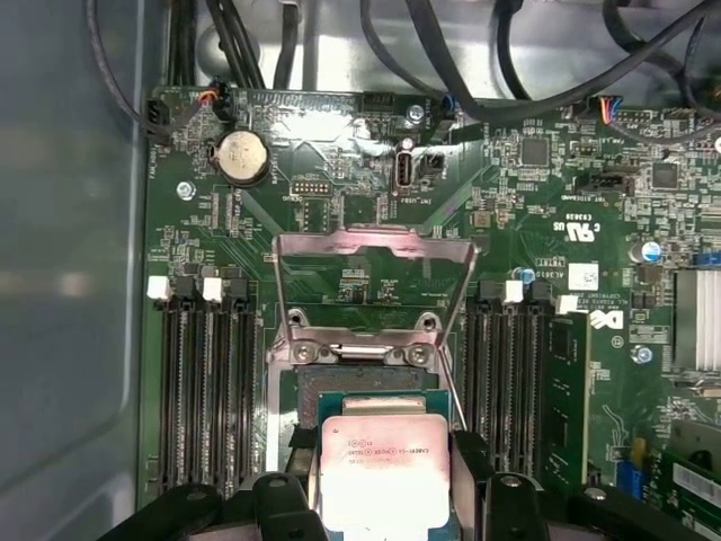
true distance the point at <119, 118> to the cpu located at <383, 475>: 0.161 metres
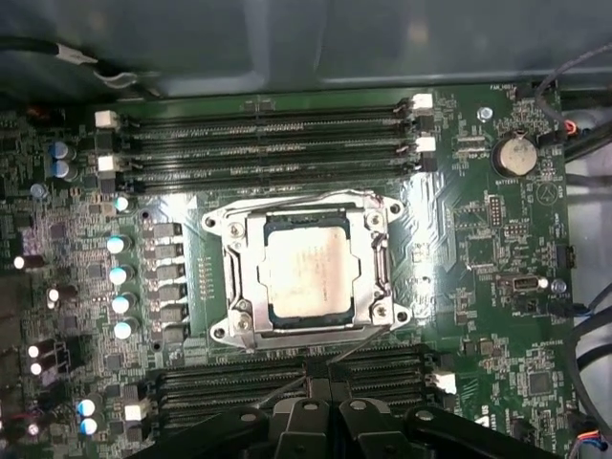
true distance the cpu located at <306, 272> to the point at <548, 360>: 0.144 metres
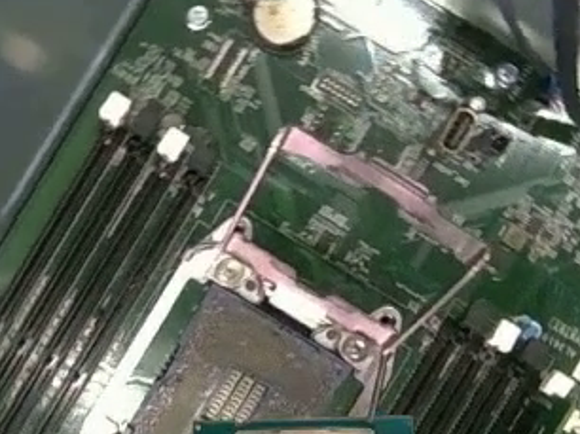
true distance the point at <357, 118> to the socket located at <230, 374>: 0.092 metres
